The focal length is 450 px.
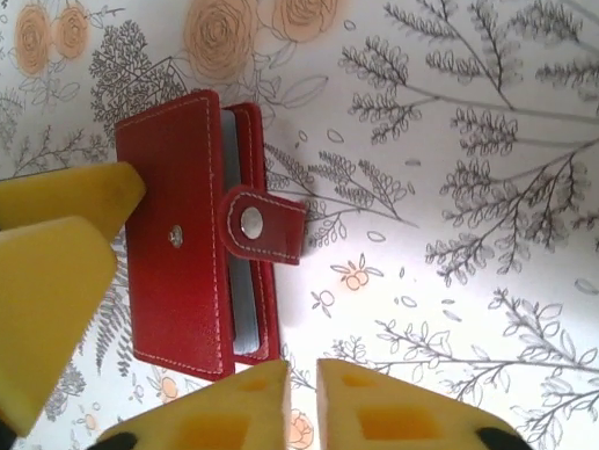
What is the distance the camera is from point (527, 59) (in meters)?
0.121

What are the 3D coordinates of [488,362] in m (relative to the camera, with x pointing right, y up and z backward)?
(0.057, -0.041, -0.137)

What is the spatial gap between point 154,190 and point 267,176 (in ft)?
0.149

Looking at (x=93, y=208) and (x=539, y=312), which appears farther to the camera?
(x=93, y=208)

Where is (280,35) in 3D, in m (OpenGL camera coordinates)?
(-0.007, 0.069, -0.163)

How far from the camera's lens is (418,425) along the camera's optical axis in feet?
0.236

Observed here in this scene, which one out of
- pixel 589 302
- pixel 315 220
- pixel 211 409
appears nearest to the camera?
pixel 211 409

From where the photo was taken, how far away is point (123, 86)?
215mm

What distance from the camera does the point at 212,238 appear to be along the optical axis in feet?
0.513

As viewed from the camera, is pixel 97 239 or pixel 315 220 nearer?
pixel 97 239

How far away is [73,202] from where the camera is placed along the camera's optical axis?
0.178 metres

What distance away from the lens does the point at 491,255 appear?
13.2cm

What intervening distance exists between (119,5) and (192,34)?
5.3 cm

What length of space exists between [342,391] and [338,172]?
9.3cm

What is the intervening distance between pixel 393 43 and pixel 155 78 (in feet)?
0.372

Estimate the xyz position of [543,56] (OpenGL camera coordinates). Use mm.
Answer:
(65, 45, -118)

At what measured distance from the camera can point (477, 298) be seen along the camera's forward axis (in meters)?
0.136

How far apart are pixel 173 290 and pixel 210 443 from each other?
0.349 feet

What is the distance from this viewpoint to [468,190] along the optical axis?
134mm

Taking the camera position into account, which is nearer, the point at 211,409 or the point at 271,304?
the point at 211,409

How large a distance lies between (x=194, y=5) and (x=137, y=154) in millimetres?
67

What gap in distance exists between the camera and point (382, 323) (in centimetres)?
15.4

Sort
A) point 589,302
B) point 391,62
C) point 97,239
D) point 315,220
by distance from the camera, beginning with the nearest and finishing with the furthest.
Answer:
point 97,239, point 589,302, point 391,62, point 315,220
